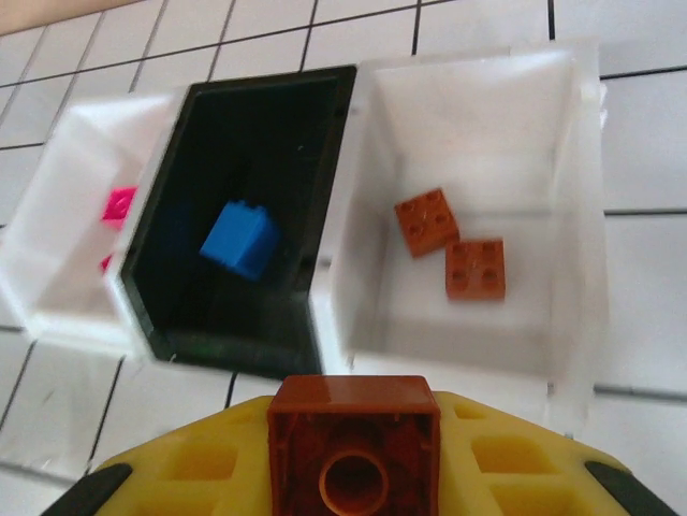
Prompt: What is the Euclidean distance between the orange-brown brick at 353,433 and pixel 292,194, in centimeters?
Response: 25.7

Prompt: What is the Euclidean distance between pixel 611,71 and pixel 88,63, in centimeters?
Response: 52.9

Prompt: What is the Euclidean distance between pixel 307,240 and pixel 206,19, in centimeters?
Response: 36.5

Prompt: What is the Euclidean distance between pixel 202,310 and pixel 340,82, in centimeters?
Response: 17.3

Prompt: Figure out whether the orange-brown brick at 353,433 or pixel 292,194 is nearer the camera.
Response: orange-brown brick at 353,433

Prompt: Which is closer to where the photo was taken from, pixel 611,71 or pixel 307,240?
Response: pixel 307,240

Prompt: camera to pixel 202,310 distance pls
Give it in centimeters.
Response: 29.0

